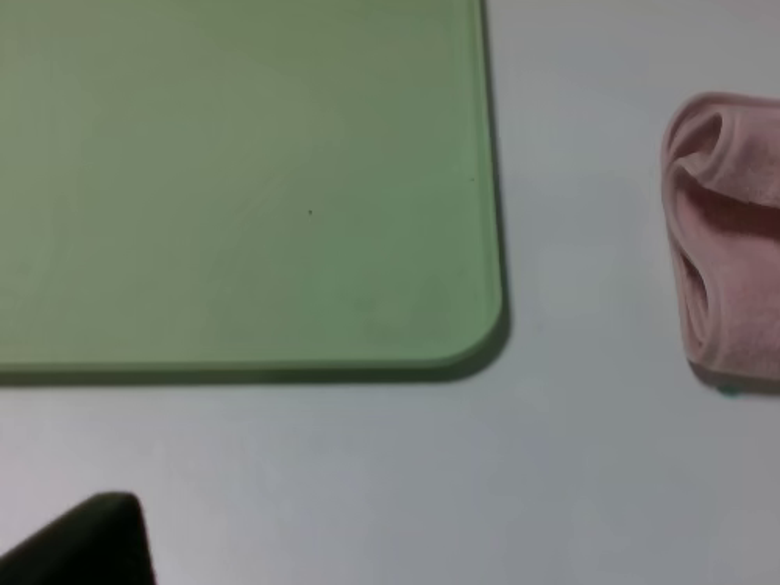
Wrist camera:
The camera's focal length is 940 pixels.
the green tray at [247, 186] side relative to gripper (left/right) = Left.
remaining stroke from the gripper tips to the green tray at [247, 186] = 34.3 centimeters.
